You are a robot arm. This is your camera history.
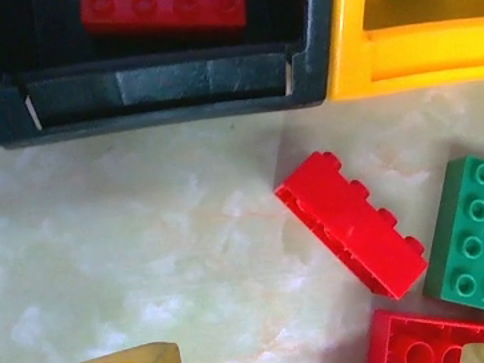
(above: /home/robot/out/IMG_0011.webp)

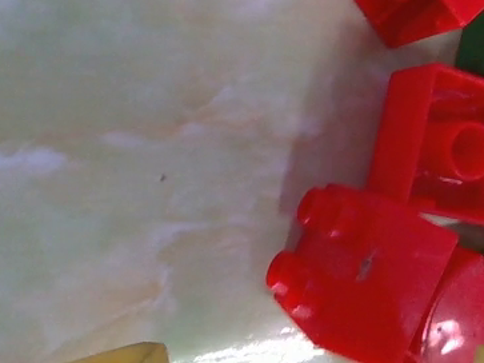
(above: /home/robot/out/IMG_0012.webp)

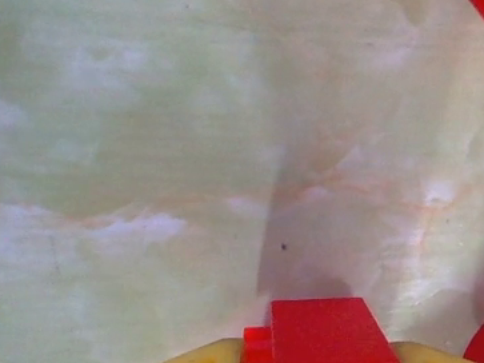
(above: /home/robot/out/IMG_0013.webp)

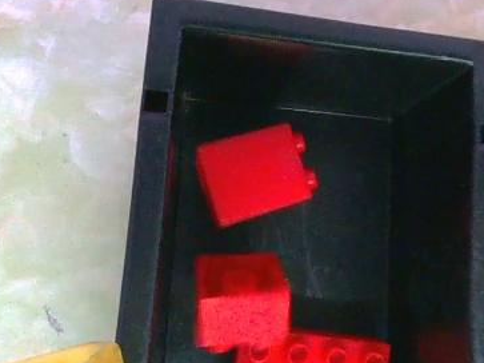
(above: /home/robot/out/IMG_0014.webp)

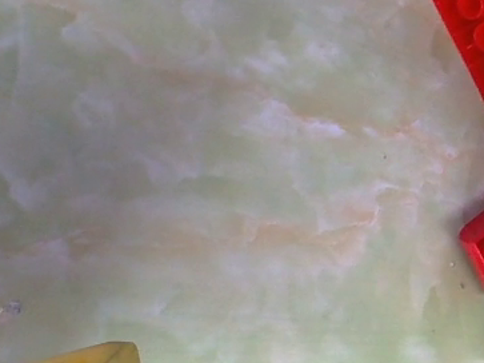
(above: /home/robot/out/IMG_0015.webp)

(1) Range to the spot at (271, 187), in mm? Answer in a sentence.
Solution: The camera is 190 mm from the spot at (271, 187).
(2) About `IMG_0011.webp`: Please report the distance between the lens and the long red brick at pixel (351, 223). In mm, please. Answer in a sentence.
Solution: The camera is 199 mm from the long red brick at pixel (351, 223).
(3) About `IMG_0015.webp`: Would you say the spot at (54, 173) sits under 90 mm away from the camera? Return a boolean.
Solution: False
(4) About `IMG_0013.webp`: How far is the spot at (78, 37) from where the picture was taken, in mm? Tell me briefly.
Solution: Roughly 101 mm.
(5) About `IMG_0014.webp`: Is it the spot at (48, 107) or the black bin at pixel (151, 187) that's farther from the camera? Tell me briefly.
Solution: The spot at (48, 107), I'd say.
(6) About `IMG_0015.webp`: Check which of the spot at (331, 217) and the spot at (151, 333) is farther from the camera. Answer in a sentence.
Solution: The spot at (331, 217) sits farther back.
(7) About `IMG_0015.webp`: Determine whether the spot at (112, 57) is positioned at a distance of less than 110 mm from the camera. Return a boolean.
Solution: False
